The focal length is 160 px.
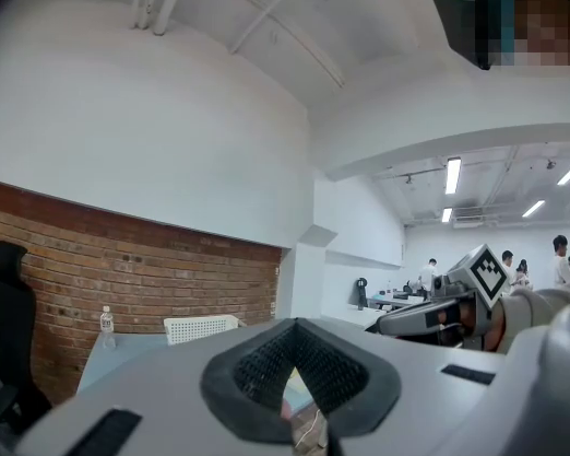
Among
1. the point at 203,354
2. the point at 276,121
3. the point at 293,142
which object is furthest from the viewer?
the point at 293,142

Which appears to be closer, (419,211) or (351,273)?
(351,273)

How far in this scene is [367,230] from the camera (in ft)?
8.656

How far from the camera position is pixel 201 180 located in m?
0.940

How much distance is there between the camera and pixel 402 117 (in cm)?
96.8

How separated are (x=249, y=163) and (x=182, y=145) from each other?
476 mm

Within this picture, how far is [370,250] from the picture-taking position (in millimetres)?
2656

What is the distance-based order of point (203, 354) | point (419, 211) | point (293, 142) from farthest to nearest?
point (419, 211) > point (293, 142) > point (203, 354)

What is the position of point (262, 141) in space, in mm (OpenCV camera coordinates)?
(-189, -718, 1293)

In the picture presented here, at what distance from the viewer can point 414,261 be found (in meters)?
4.878

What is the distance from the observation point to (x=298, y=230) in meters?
1.381

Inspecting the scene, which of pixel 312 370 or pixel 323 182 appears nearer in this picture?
pixel 312 370

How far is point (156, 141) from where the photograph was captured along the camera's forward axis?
75.7 cm

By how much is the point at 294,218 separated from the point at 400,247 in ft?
15.627

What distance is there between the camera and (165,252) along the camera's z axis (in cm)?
87.5

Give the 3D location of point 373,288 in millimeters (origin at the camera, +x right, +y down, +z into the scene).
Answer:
(1938, 1297, 3150)

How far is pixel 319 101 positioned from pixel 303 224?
155.4 cm

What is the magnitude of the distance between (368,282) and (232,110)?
11.209 feet

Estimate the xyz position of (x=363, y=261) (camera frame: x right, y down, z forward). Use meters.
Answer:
(1.440, 0.615, 2.799)

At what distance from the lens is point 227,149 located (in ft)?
3.518

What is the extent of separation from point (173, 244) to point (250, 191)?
24.61 inches

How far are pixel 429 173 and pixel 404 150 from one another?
2.474 meters
